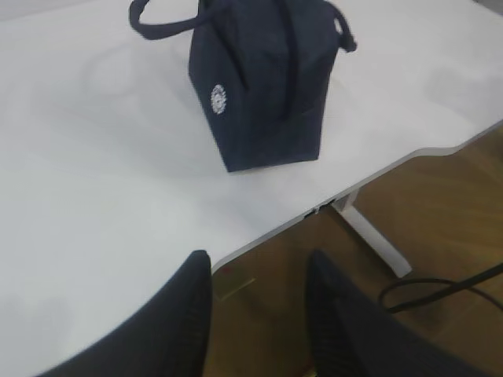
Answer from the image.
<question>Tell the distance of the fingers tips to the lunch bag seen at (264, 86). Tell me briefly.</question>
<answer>The separation between the fingertips and the lunch bag seen at (264, 86) measures 0.269 meters.</answer>
